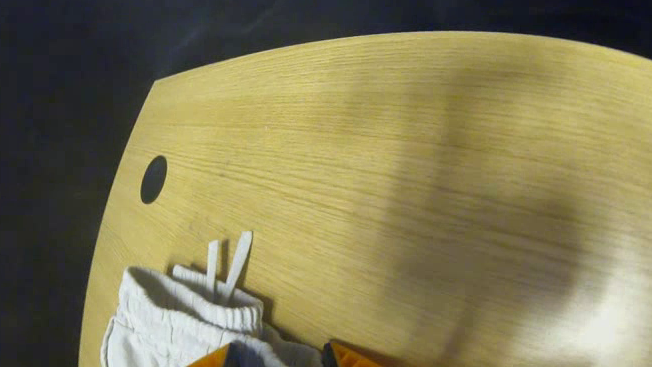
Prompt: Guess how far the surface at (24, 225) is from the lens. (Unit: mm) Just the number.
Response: 272

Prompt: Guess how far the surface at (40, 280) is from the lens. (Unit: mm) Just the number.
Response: 294

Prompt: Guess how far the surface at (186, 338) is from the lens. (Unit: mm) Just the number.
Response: 144

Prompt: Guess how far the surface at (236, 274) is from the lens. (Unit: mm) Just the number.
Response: 181

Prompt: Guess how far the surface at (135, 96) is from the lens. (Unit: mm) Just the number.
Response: 392

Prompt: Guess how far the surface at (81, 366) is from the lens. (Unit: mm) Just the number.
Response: 315

